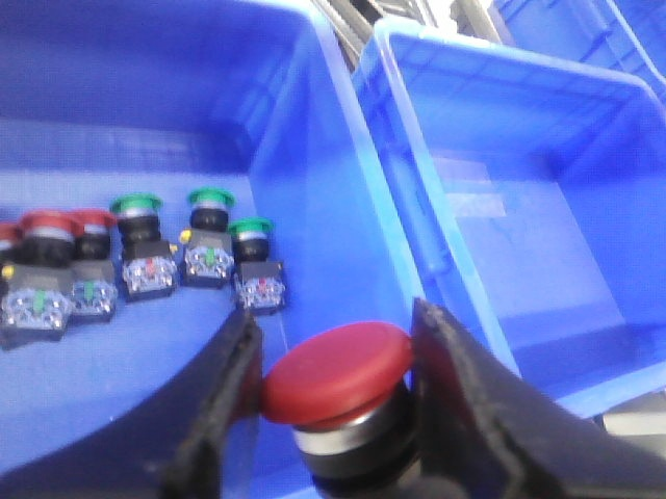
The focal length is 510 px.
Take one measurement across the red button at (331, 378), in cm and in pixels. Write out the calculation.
True size ≈ 3.0 cm
Edges: (263, 407), (410, 346)
Size in pixels = √((410 - 263)² + (407 - 346)²) = 159 px
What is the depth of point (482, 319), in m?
0.317
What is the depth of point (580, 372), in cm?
57.5
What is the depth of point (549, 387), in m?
0.544
